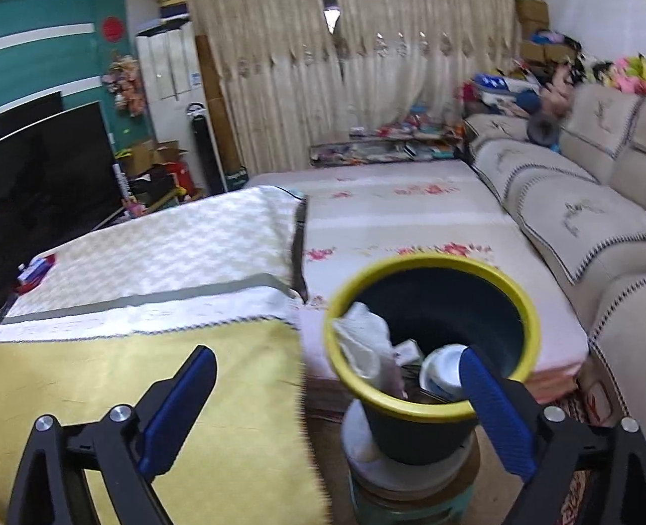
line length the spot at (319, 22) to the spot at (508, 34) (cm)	170
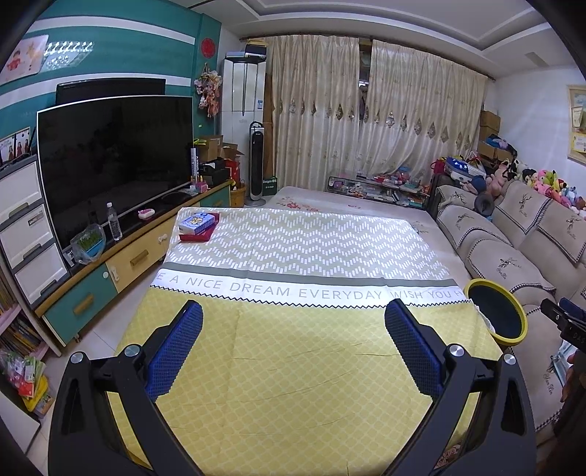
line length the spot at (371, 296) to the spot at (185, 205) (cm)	160
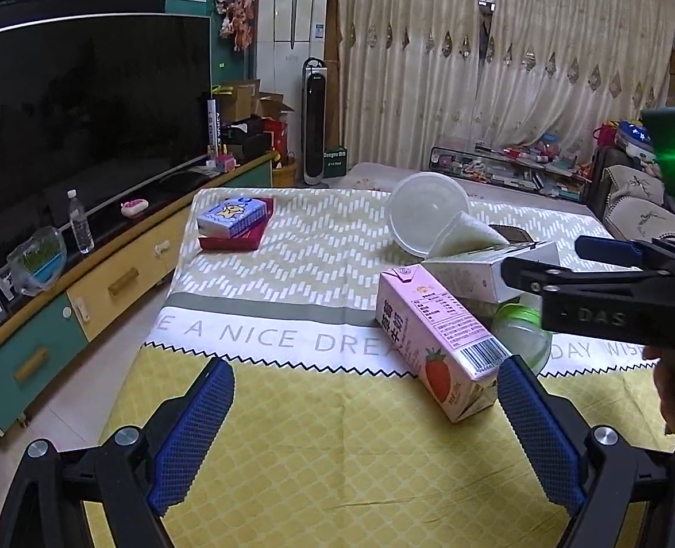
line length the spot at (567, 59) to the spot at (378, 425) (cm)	304
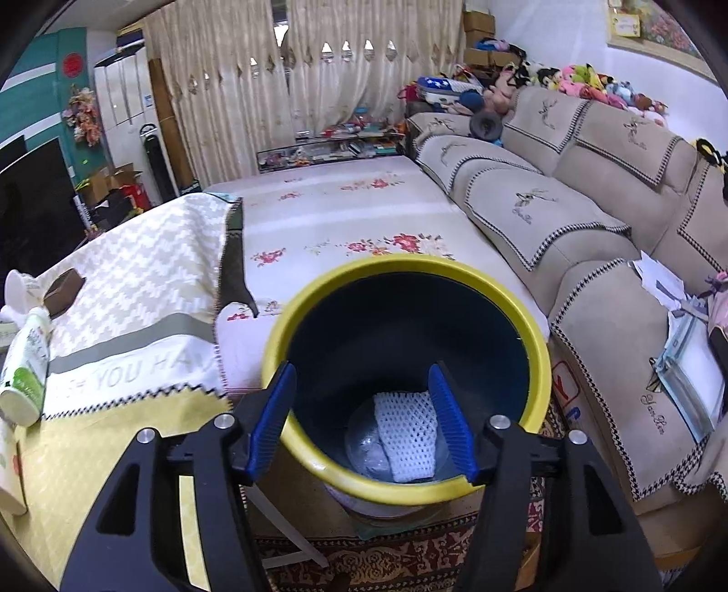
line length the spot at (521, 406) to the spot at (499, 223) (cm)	96
